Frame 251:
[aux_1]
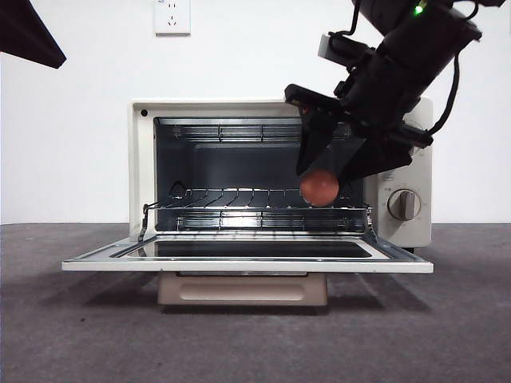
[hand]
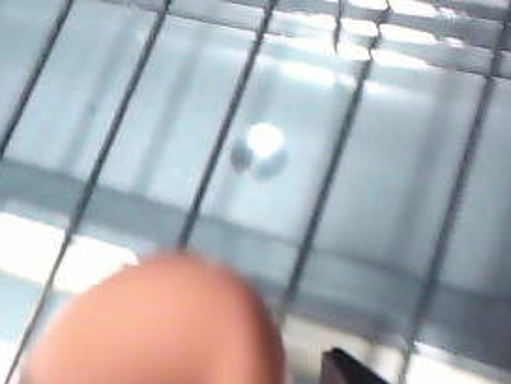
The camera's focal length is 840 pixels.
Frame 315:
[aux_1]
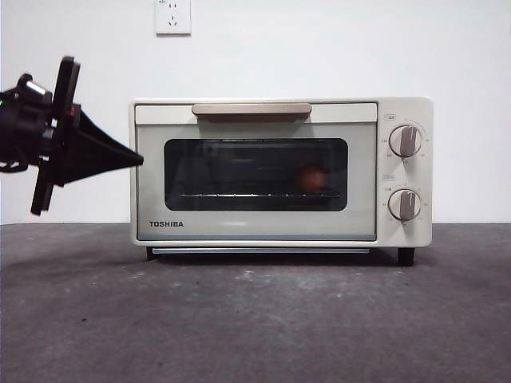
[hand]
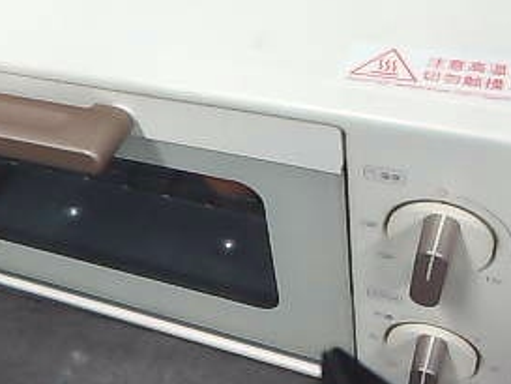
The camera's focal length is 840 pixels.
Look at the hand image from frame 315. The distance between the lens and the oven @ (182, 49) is 30.5 cm.
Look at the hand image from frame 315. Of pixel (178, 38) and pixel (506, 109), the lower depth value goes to pixel (506, 109).
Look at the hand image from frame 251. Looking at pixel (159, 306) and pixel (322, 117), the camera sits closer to pixel (159, 306).
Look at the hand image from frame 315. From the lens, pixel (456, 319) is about 33.4 cm away.
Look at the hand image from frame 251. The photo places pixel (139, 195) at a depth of 24.0 cm.
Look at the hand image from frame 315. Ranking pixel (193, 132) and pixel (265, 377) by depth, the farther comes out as pixel (265, 377).
